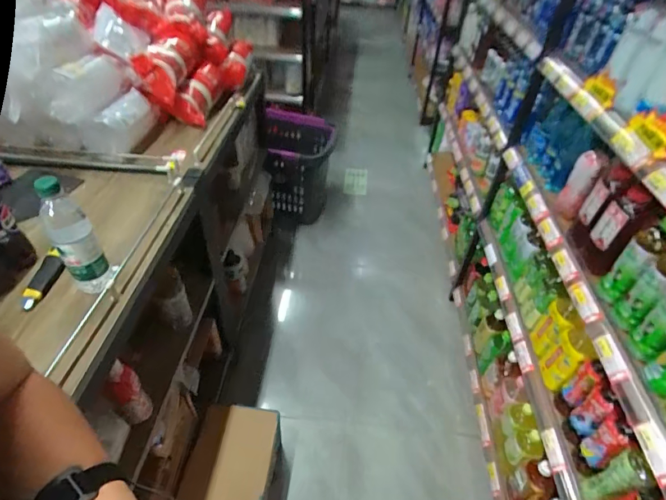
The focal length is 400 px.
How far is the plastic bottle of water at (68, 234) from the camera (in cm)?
65.6
